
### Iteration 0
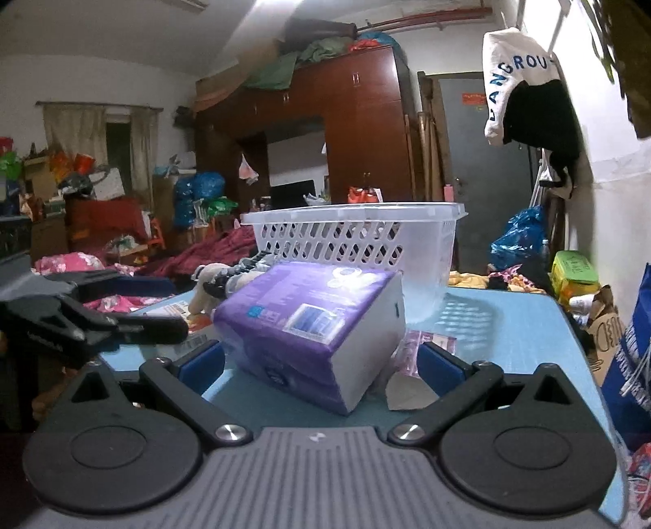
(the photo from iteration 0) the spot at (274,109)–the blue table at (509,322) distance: 3.3 meters
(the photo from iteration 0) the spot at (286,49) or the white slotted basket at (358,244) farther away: the spot at (286,49)

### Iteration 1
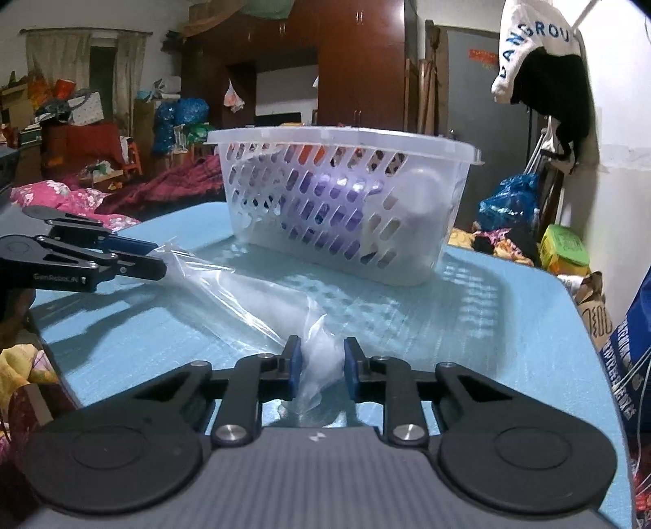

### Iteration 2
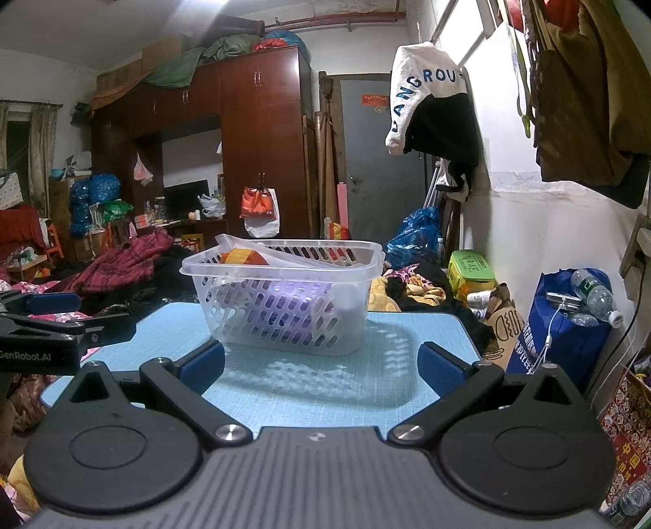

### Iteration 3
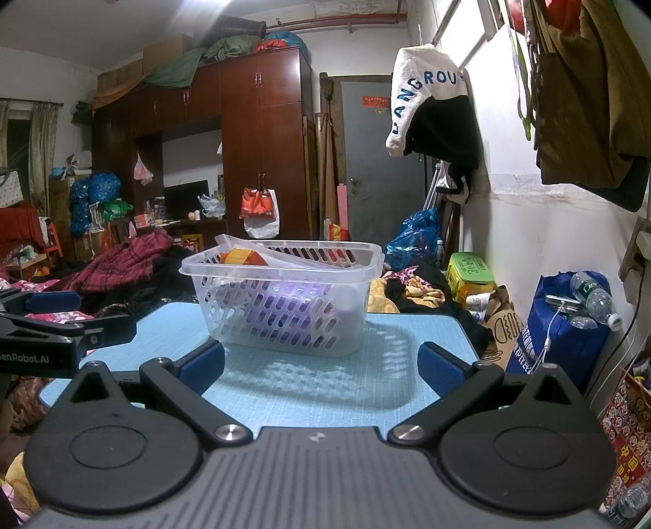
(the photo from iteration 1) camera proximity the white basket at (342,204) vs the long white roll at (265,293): the long white roll
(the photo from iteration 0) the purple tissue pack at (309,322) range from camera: 0.2 meters
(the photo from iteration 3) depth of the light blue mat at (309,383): 0.4 meters
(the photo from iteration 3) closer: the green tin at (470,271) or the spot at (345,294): the spot at (345,294)
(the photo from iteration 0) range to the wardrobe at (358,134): 2.6 meters
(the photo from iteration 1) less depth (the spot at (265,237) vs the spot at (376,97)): the spot at (265,237)
